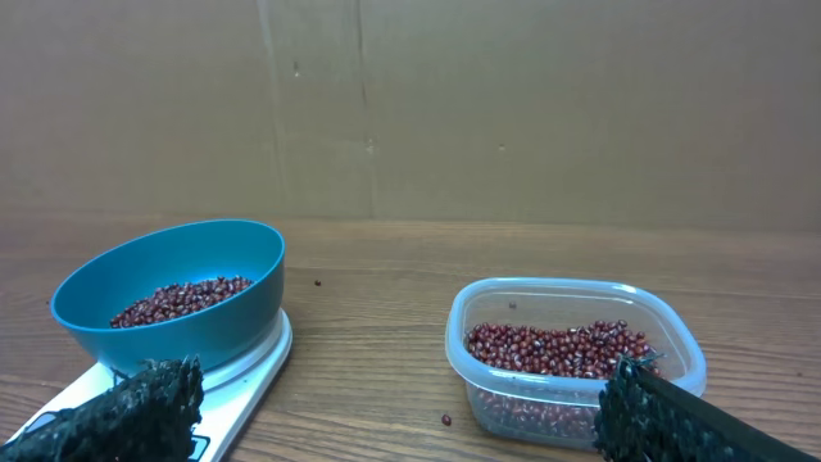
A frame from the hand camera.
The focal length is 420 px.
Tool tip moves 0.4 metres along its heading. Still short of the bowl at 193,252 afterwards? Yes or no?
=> No.
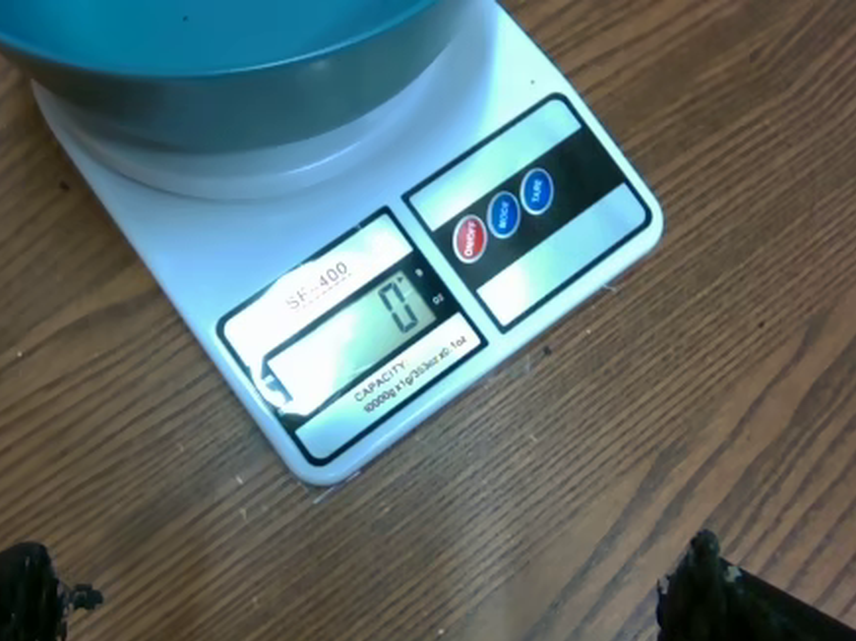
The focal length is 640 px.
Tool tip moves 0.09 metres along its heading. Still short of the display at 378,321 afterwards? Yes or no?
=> Yes.
